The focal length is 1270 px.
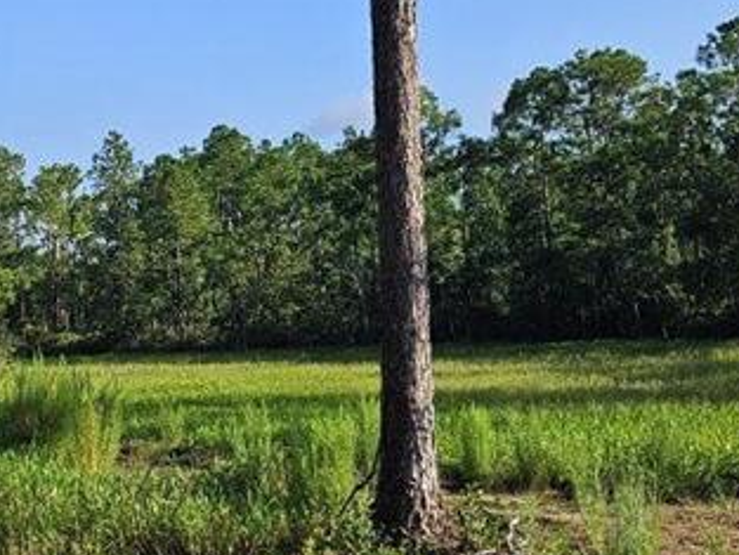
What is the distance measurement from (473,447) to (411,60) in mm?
4392

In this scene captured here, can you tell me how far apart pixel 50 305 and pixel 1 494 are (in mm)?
54431

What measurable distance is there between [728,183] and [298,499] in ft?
125

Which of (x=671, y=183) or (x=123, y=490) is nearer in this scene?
(x=123, y=490)

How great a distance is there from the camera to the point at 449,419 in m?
13.0

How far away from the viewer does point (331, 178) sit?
178ft

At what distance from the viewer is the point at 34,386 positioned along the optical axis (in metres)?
14.9

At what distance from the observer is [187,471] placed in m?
11.3

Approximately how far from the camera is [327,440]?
9810 mm

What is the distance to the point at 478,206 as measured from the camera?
2093 inches

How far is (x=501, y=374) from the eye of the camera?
2705cm

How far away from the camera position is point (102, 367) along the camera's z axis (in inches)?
1457

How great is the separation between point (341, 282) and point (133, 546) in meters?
44.3

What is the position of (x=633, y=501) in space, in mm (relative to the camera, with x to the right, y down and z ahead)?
(1276, 1115, 6563)

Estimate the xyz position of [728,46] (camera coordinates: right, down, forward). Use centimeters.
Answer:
(1202, -791, 4634)

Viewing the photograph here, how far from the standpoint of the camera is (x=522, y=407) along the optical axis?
55.6 ft

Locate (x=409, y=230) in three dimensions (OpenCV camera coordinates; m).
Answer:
(0.20, -0.26, 7.21)

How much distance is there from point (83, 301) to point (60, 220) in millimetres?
4363

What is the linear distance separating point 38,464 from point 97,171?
54103 millimetres

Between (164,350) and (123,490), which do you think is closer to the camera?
(123,490)
